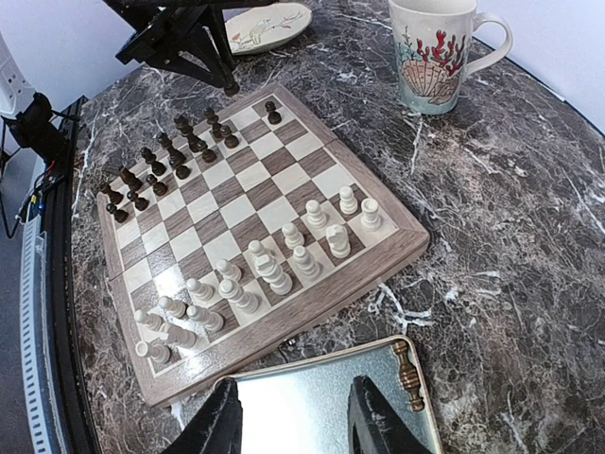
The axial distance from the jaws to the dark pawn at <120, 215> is 25.0 centimetres.
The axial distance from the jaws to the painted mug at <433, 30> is 24.2 centimetres.
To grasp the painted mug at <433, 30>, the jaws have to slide right.
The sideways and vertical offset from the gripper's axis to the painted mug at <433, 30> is 13.0 centimetres to the right and 14.8 centimetres up.
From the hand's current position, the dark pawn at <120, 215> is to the left.
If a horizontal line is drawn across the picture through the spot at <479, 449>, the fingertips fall above it.
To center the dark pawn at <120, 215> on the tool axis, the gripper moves 20.2 centimetres to the left and 4.6 centimetres down.
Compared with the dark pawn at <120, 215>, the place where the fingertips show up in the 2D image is lower.
